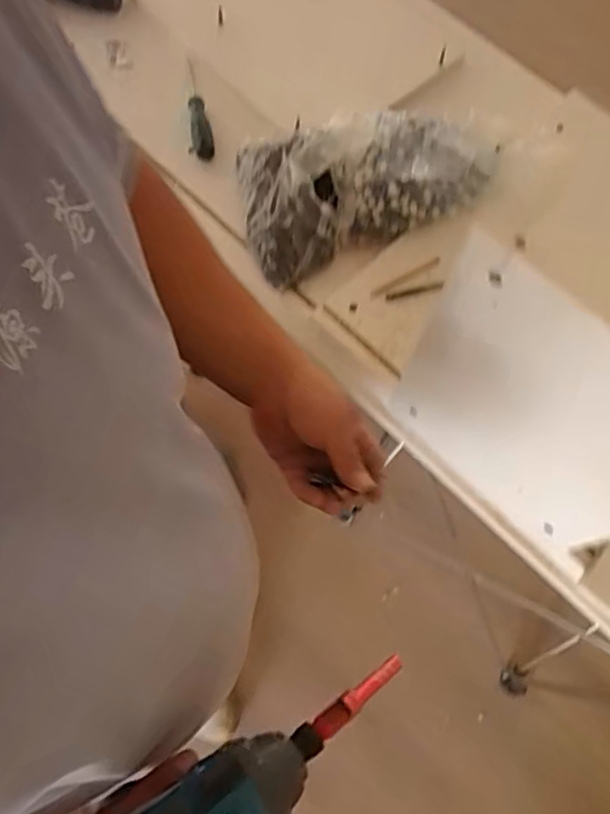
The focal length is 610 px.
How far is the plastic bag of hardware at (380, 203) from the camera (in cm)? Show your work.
Edges: (257, 265), (495, 152)
Physical size across the line of sight ≈ 37.2 cm
Size in the image = sqrt((495 - 257)^2 + (265 - 152)^2) = 263 px
Distance = focal length * physical size / size in the image = 610 * 37.2 / 263 = 86.3 cm
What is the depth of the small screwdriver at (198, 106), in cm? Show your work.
Edges: (189, 57), (192, 154)
Physical size across the line of sight ≈ 14.8 cm
Size in the image = sqrt((192 - 189)^2 + (154 - 57)^2) = 97 px
Distance = focal length * physical size / size in the image = 610 * 14.8 / 97 = 93.1 cm
